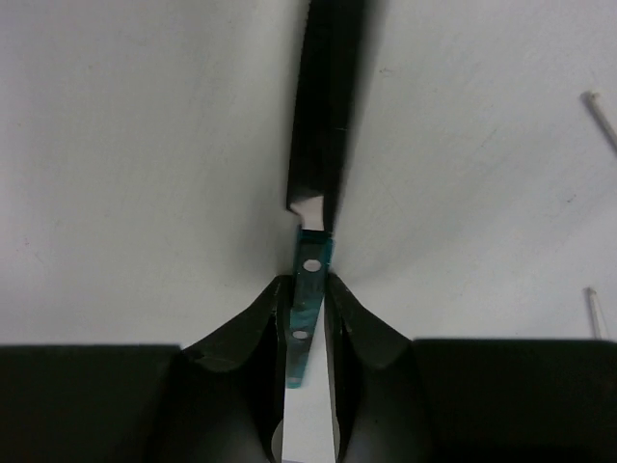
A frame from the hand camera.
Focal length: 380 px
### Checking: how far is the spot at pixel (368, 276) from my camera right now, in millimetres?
146 millimetres

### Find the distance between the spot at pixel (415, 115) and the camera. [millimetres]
98 millimetres

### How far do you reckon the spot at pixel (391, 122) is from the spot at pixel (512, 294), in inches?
3.9 inches

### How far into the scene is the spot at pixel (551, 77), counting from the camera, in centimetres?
9.1 centimetres

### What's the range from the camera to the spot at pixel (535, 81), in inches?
3.6 inches

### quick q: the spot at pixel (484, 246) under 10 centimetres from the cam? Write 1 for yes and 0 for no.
0

